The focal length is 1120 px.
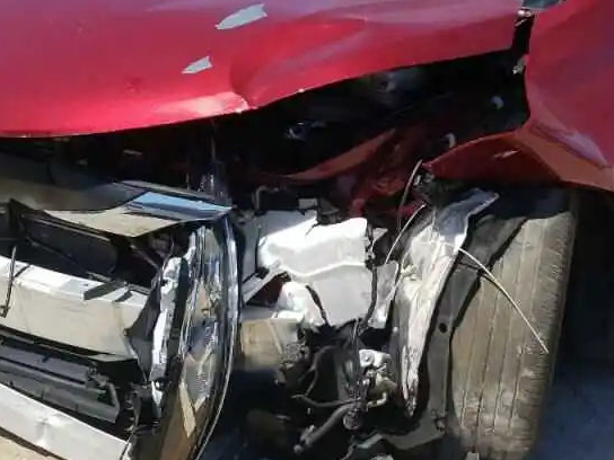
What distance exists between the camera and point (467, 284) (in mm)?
2665

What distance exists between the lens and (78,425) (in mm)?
2674

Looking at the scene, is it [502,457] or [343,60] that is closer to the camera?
[343,60]

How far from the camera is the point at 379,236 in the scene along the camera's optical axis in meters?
2.63

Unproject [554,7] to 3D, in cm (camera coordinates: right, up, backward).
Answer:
(61, 55, -269)

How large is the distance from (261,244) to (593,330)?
1101 millimetres

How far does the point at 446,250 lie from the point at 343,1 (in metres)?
0.64

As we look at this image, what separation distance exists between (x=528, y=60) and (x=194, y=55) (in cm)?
76

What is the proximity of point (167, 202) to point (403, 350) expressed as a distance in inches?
26.0

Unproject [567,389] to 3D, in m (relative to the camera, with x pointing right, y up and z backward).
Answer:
(0.81, -0.50, -3.47)

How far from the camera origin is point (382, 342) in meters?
2.67

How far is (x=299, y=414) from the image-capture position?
106 inches

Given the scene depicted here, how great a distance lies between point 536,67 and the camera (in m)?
2.55

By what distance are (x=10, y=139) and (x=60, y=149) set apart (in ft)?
0.36

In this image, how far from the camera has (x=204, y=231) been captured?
7.92ft

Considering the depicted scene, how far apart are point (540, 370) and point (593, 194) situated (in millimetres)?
476

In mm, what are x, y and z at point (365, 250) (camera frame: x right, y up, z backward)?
(134, -47, -2576)

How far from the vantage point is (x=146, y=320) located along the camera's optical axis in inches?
96.5

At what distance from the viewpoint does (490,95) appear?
2586 mm

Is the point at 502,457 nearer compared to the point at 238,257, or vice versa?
the point at 238,257
